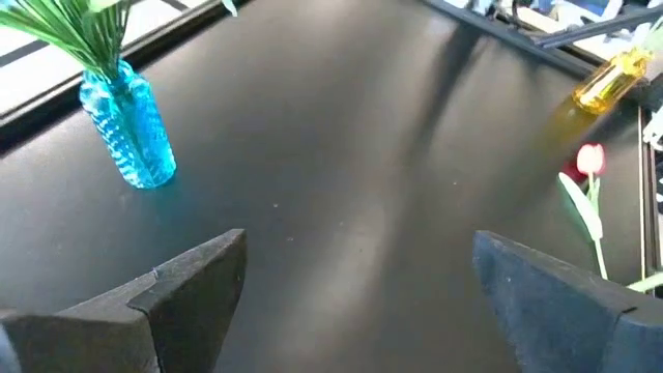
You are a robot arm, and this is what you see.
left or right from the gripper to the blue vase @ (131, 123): left
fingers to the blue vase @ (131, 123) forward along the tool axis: 197mm
